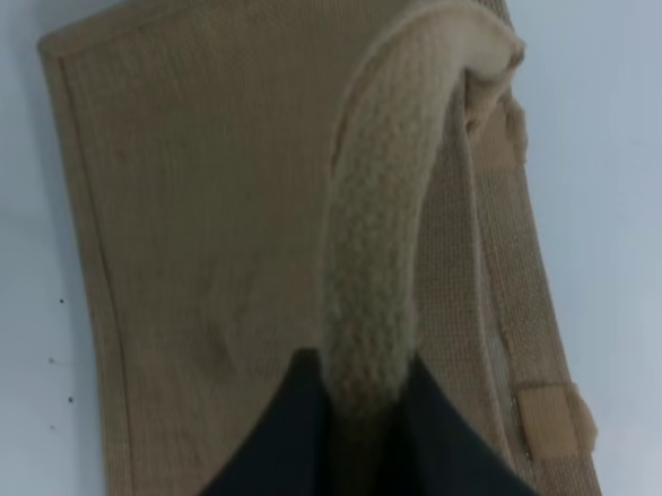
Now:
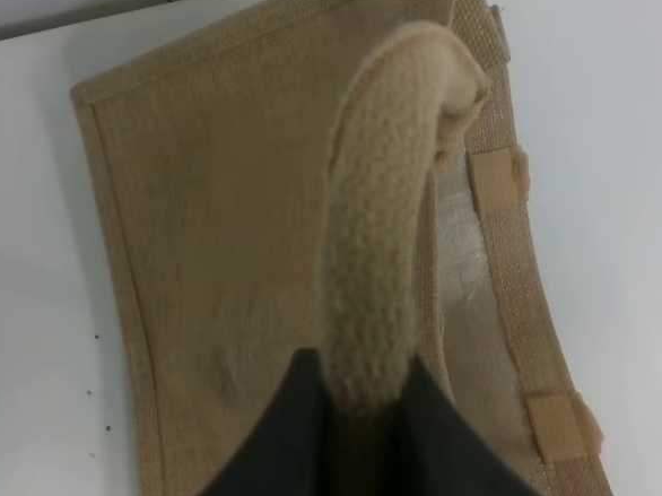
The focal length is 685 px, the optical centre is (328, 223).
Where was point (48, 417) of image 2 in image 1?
[6, 387]
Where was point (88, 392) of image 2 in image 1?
[50, 360]
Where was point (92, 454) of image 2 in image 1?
[53, 430]
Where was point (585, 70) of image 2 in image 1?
[625, 48]
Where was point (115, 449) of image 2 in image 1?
[78, 426]
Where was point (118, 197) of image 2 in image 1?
[89, 155]
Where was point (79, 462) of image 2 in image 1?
[39, 437]
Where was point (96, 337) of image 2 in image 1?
[61, 301]
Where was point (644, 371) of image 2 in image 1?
[659, 388]
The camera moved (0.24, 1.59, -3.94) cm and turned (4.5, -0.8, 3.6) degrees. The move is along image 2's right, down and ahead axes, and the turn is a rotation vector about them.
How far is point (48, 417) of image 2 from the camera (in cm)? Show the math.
Same point in image 1: (6, 387)
Lens distortion: small
Corrected for the turn = (6, 387) rotated by (-4.5, 0.8, -3.6) degrees = (23, 464)
Parallax in y = 464 - 417 = 47 px
Pixels from centre = 464 - 223 = 241 px
Depth = (focal length * move down - pixels from centre * move ahead) / parallax = (685 * 1.59 - 241 * (-3.94)) / 47 = (1089.15 - (-949.54)) / 47 = 2038.69 / 47 = 43.4 cm
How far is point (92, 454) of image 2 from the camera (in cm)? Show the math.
Same point in image 1: (53, 430)
Lens distortion: small
Corrected for the turn = (53, 430) rotated by (-4.5, 0.8, -3.6) degrees = (72, 506)
Parallax in y = 506 - 454 = 52 px
Pixels from centre = 506 - 223 = 283 px
Depth = (focal length * move down - pixels from centre * move ahead) / parallax = (685 * 1.59 - 283 * (-3.94)) / 52 = (1089.15 - (-1115.02)) / 52 = 2204.17 / 52 = 42.4 cm
